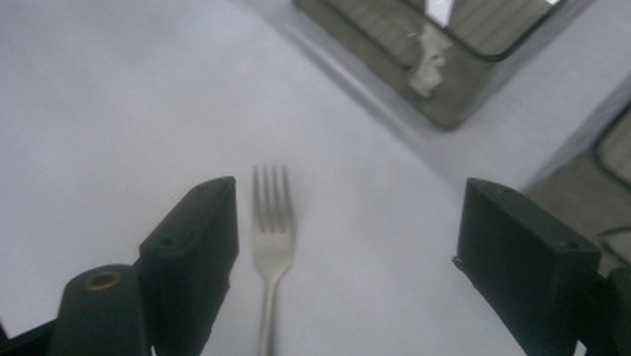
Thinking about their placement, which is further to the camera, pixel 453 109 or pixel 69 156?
pixel 69 156

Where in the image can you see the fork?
[271,229]

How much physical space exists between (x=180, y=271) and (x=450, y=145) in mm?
199

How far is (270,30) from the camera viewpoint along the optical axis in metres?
0.266

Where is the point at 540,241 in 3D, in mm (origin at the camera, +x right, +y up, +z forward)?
(42, -12, 71)

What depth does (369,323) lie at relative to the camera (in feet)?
0.666

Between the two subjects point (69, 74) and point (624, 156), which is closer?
point (624, 156)

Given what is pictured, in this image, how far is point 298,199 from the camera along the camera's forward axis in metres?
0.227

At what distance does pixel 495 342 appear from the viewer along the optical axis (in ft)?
0.641

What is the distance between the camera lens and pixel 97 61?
267 mm

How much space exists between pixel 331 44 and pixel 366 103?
0.051m

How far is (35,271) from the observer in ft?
0.732

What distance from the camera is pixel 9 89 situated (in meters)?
0.264

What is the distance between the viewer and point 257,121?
0.245 m

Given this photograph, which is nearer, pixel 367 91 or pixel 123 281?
pixel 123 281

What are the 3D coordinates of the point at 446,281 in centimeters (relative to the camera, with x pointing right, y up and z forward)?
(7.1, -5.7, 20.7)

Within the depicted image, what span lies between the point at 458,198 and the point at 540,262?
155 mm

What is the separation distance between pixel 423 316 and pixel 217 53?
21.3 cm
